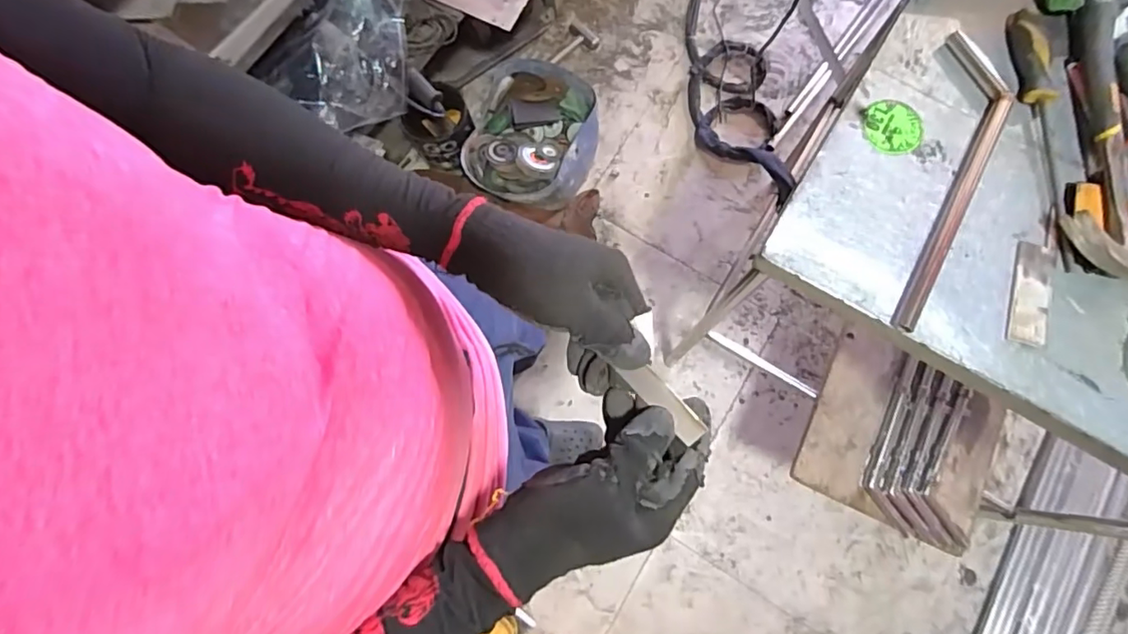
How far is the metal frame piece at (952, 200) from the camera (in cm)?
59.3
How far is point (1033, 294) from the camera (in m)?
0.56
